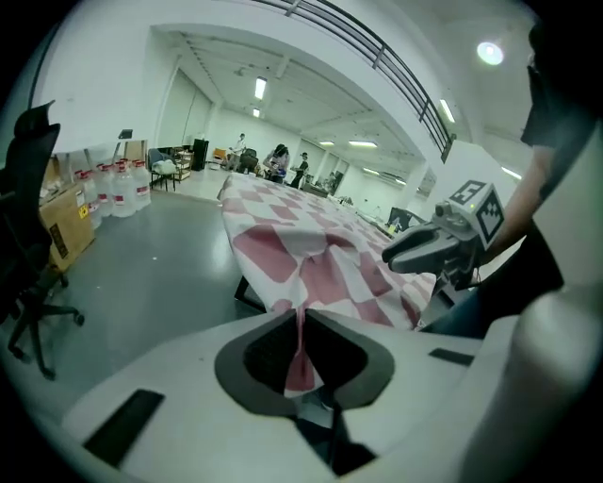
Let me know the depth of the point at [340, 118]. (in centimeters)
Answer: roughly 296.8 cm
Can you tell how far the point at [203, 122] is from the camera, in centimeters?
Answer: roughly 351.8 cm
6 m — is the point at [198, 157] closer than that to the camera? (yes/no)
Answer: yes
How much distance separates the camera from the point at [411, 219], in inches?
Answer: roughly 90.0 in
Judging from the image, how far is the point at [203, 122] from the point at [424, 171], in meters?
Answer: roughly 6.882 m
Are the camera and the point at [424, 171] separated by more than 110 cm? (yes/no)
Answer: yes
